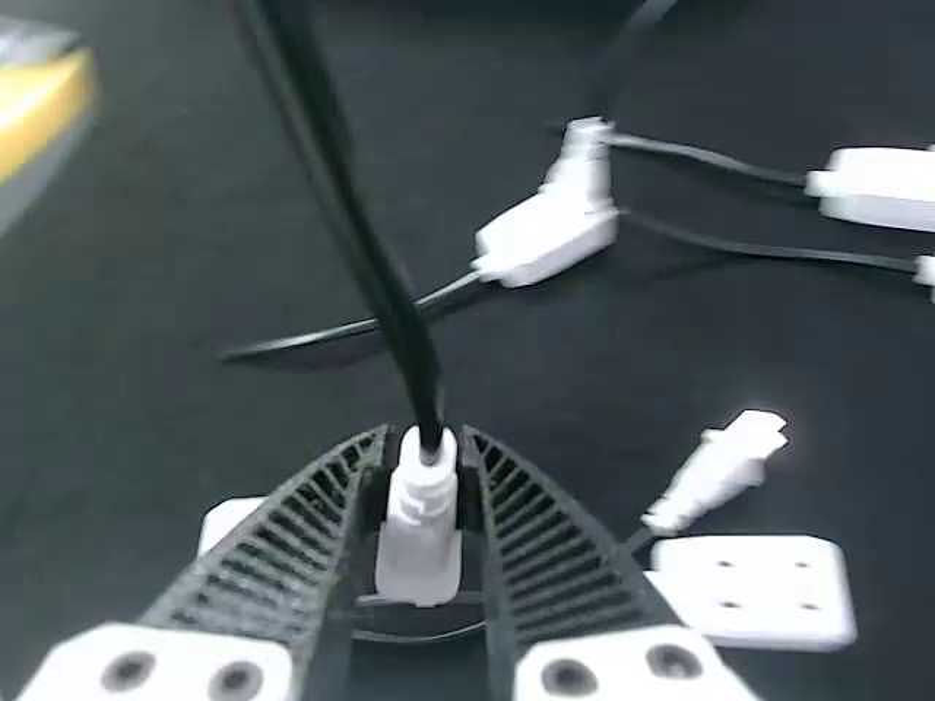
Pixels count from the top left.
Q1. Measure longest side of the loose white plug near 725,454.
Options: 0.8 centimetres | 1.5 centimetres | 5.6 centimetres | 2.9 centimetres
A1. 5.6 centimetres

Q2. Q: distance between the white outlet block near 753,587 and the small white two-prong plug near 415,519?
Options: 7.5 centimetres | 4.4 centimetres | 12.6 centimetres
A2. 12.6 centimetres

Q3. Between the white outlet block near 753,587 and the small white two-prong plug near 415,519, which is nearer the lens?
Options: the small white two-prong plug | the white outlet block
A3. the small white two-prong plug

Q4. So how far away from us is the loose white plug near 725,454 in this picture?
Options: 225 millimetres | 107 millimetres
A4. 225 millimetres

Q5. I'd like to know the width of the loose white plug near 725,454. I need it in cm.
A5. 2.0 centimetres.

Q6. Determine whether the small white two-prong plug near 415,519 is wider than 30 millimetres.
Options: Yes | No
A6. No

